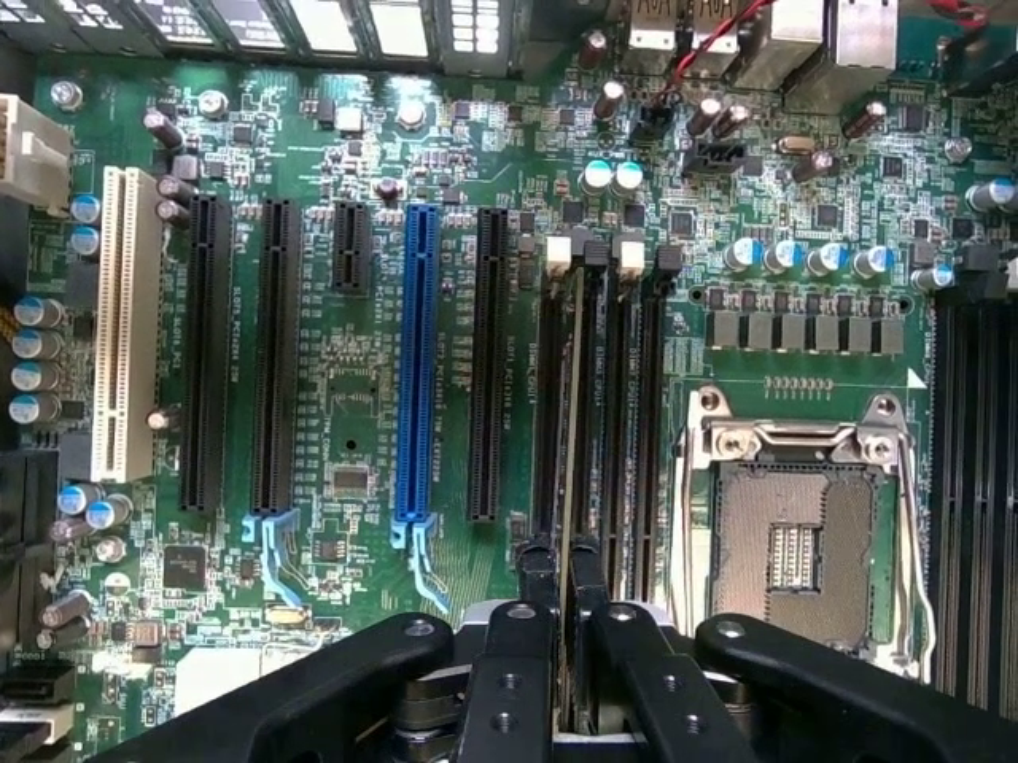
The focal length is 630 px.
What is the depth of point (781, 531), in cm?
19.0
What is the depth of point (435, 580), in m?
0.187
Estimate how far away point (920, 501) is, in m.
0.194
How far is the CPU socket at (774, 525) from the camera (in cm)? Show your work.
True size ≈ 7.8 cm
Endpoints: (671, 518), (919, 537)
Size in pixels = √((919 - 671)² + (537 - 518)²) = 249 px
Depth = focal length × true size / size in pixels = 630 × 7.8 / 249 = 19.7 cm
